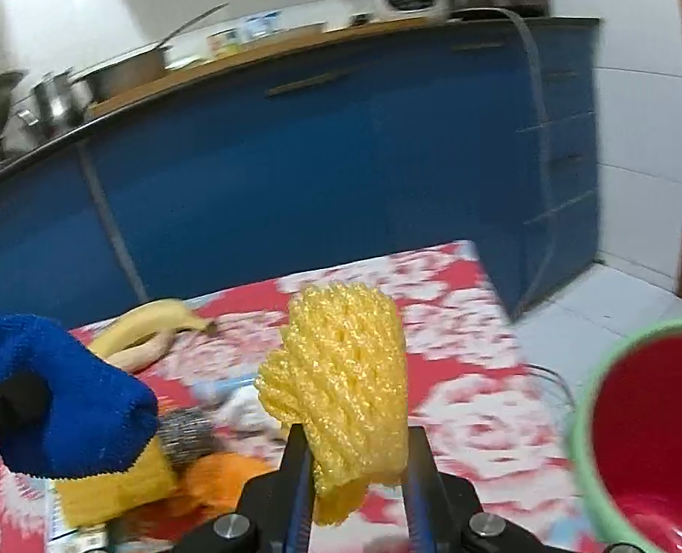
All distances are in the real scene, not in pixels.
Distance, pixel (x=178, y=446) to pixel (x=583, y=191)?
Estimated: 1264 millimeters.
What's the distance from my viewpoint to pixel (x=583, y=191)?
It's about 1174 millimeters away.
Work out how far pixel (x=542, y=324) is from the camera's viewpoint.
Pixel (x=542, y=324) sits about 1164 millimeters away.
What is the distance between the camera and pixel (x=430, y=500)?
Roughly 83 millimeters from the viewpoint.
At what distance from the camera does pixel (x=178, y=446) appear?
Its depth is about 257 millimeters.
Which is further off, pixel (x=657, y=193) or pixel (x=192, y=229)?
Pixel (x=657, y=193), it's more distant.
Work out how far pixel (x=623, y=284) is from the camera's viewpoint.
About 1218 millimeters.
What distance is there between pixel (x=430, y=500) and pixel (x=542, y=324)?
I get 1208 millimeters.
